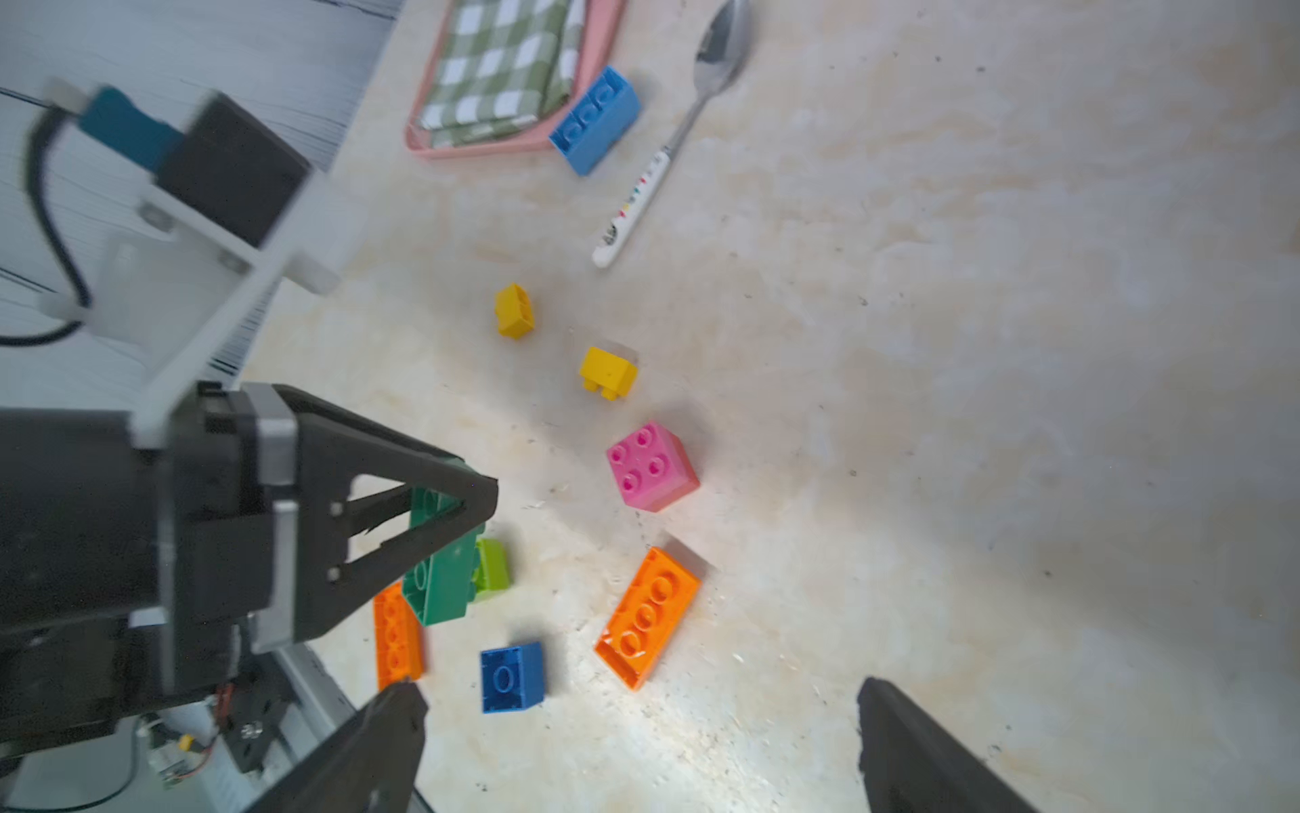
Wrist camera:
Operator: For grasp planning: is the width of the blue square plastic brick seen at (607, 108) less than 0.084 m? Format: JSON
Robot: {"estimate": true}
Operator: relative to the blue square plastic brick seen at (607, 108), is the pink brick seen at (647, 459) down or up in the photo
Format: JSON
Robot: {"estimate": "down"}
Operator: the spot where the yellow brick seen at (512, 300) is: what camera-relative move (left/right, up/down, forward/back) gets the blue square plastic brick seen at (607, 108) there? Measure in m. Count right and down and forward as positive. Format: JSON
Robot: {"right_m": -0.069, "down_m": 0.121, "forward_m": 0.011}
